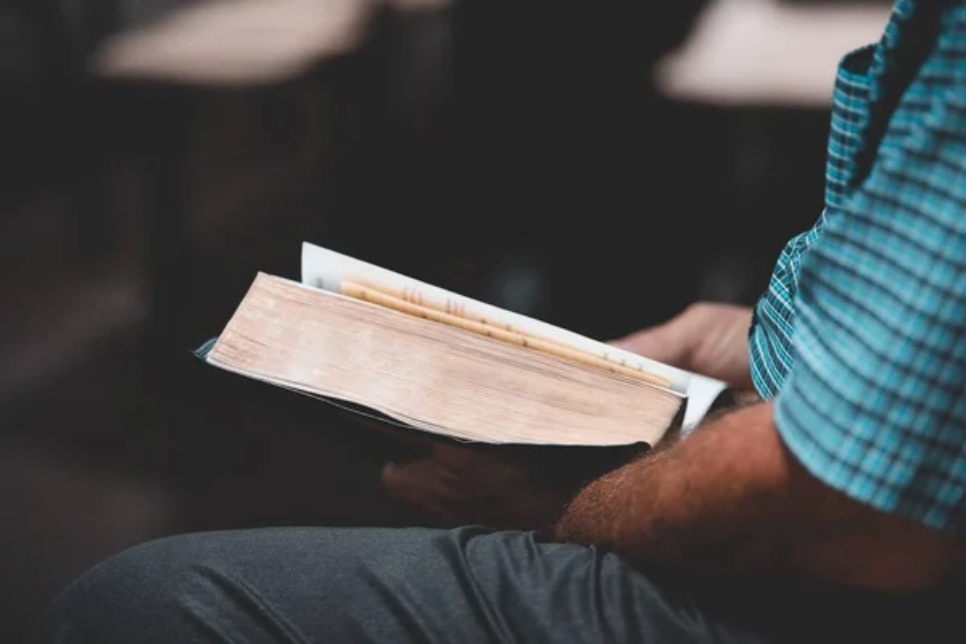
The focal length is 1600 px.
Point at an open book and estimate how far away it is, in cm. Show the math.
Pixel: (448, 359)
Edge pixels: (235, 316), (704, 412)
Span in pixels = √((704 - 235)² + (412 - 316)²) = 479 px
Physical span ≈ 22.5 cm
Distance = focal length × physical span / span in pixels = 1600 × 22.5 / 479 = 75.2 cm
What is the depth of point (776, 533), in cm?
64.4
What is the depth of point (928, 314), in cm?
59.0
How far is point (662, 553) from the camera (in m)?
0.68
